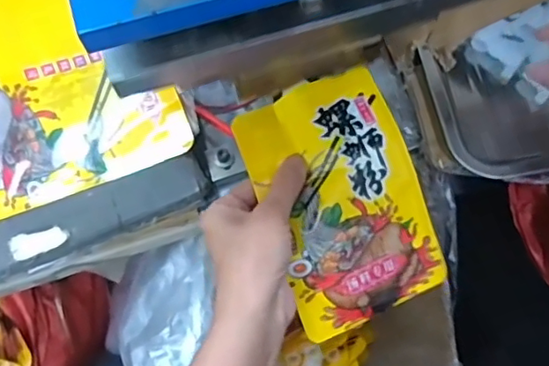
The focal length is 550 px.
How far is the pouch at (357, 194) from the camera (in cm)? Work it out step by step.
Opposite edges: (297, 85), (378, 311)
True size ≈ 17.2 cm
Size in the image = √((378 − 297)² + (311 − 85)²) = 240 px
Distance from the camera = focal length × true size / size in the image = 550 × 17.2 / 240 = 39.4 cm
